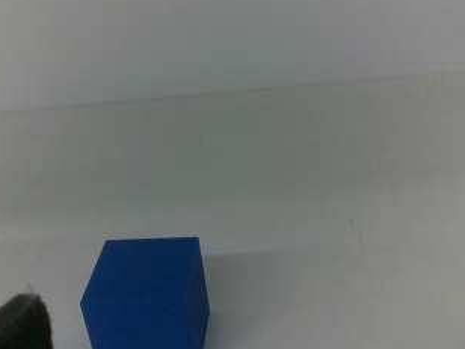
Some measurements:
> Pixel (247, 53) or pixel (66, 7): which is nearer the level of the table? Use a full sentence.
Of pixel (247, 53) and pixel (66, 7), pixel (247, 53) is lower.
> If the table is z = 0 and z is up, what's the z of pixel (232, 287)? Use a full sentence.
Relative to the table, the height of pixel (232, 287) is 0 millimeters.
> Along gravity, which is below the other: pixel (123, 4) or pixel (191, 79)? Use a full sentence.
Of pixel (123, 4) and pixel (191, 79), pixel (191, 79) is lower.
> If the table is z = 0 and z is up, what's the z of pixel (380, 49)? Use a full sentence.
Relative to the table, the height of pixel (380, 49) is 29 millimeters.
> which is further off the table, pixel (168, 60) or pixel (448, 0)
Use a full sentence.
The one that's higher is pixel (448, 0).
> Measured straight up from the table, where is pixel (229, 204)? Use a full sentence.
Measured up from the table, pixel (229, 204) is at 0 millimeters.
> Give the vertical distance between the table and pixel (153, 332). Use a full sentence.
Relative to the table, the height of pixel (153, 332) is 34 millimeters.
